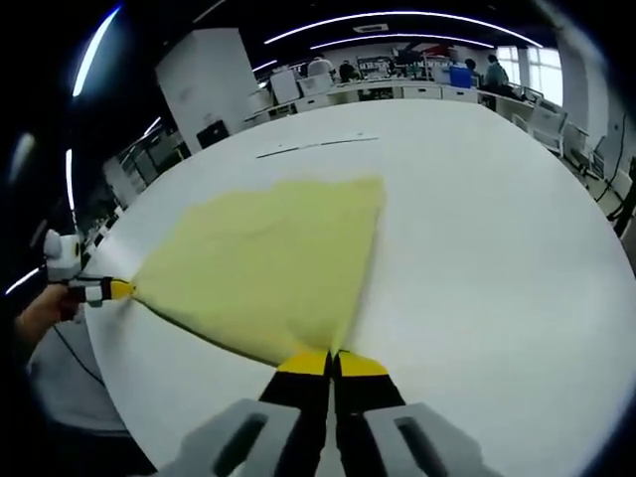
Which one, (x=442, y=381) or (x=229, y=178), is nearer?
(x=442, y=381)

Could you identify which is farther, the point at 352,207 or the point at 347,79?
the point at 347,79

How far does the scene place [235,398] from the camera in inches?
4.27

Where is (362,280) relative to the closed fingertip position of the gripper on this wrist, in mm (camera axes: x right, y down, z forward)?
(13, -37, 21)

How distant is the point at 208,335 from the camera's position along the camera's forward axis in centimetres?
14.3

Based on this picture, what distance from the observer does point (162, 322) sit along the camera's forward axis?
16.9 cm

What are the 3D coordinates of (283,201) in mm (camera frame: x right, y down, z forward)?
(-54, -65, 245)

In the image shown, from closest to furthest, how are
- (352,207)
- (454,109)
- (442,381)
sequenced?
(442,381) < (352,207) < (454,109)

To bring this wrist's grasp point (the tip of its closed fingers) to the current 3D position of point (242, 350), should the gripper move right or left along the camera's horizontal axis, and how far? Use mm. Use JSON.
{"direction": "left", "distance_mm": 72}

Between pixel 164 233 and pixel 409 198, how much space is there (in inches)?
17.26

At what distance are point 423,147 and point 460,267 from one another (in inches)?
9.81

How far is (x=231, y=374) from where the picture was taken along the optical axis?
12.2 centimetres

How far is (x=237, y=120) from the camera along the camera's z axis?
224.8 cm

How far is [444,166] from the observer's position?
0.235 meters

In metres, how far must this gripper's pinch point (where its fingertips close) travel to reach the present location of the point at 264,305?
0.063

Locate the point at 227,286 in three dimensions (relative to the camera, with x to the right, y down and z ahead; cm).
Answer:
(-8.8, 2.8, 16.7)

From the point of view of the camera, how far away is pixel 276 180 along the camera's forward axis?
1.043 ft

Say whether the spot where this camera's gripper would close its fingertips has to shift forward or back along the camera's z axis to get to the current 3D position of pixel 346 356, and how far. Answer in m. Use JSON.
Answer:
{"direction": "back", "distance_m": 0.026}

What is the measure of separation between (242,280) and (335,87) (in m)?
2.675

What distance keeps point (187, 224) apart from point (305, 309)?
0.284 meters

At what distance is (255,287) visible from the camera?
160 millimetres

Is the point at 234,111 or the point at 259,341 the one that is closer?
the point at 259,341

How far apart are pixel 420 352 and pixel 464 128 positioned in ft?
1.594

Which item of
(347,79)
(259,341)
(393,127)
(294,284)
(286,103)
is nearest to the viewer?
(259,341)

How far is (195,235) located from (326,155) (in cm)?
25.1

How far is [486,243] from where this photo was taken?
14.1 cm

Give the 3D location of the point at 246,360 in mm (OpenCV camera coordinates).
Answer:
(-57, 75, 127)
